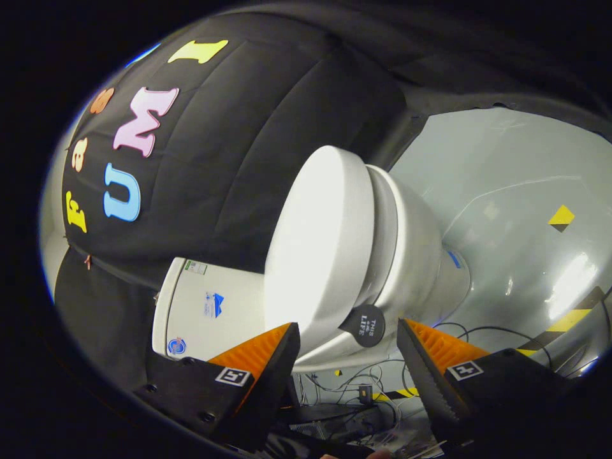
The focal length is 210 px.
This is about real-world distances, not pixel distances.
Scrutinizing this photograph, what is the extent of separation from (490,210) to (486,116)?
37.3 cm

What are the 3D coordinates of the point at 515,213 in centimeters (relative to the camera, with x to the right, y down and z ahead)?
(41.8, -4.5, 26.2)

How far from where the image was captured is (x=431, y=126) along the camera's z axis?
57.1cm

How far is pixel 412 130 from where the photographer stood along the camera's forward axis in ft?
2.33

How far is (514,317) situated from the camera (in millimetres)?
192

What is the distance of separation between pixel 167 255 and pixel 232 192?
0.58 metres

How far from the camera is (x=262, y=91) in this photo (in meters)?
0.60

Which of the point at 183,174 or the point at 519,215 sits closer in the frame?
the point at 519,215

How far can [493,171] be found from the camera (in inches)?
13.07

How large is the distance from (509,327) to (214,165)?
3.436ft

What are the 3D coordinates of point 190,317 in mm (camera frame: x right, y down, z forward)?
(-282, 223, 390)

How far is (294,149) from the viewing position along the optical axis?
76.7 cm

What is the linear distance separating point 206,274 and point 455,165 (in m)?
0.77

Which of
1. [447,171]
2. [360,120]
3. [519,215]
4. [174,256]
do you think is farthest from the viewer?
[174,256]

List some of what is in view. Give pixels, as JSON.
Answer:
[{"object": "white toilet lid", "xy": [317, 248]}, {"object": "seat", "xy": [389, 236]}]

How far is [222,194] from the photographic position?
0.83m

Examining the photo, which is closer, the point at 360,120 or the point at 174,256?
the point at 360,120

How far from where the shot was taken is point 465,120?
1.393 ft
